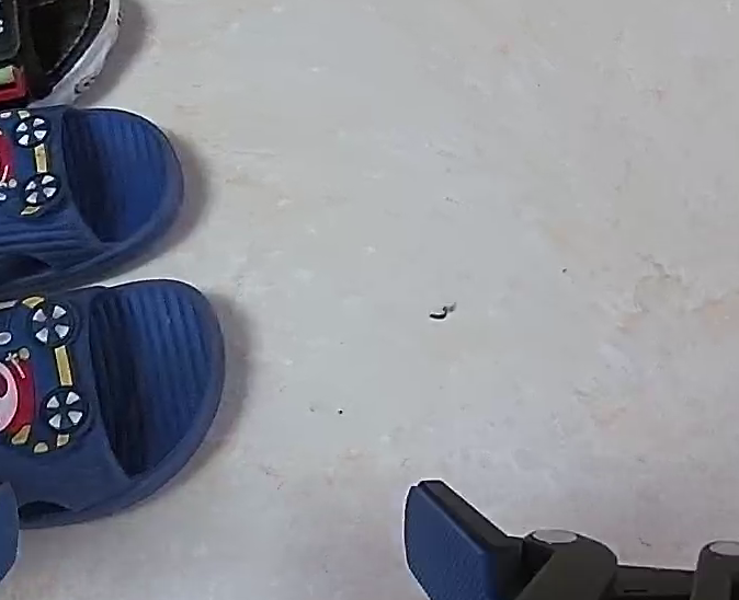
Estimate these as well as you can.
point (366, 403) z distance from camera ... 29.3 centimeters
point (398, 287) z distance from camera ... 31.0 centimeters
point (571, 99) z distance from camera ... 33.5 centimeters
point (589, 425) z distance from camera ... 28.1 centimeters
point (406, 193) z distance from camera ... 32.5 centimeters
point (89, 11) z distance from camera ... 35.7 centimeters
